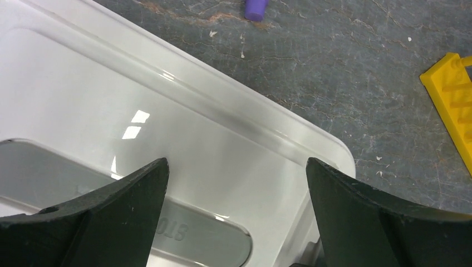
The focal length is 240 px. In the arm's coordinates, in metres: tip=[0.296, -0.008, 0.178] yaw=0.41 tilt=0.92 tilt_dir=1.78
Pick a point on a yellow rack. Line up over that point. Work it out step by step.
Yellow rack: at (446, 79)
Spot straight below the gripper: (231, 162)
Offset right in the picture ≈ 0.394 m
Offset up in the picture ≈ 0.110 m
Picture right, in the arm's axes = (cos(yaw), sin(yaw)) = (cos(0.41), sin(0.41)) = (0.917, 0.399)
Picture up, in the arm's axes = (-sin(yaw), cos(yaw)) = (-0.399, 0.917)
Move = offset right · picture right + offset up · picture up = 0.394 · (0.917, 0.399) + 0.110 · (-0.399, 0.917) = (0.317, 0.258) m
New position = tip + move = (0.296, -0.008) + (0.317, 0.258) = (0.613, 0.250) m
Distance to move = √(0.317² + 0.258²) = 0.409 m
Lined up to begin with (within 0.02 m)? 0.409 ≥ 0.02, so no
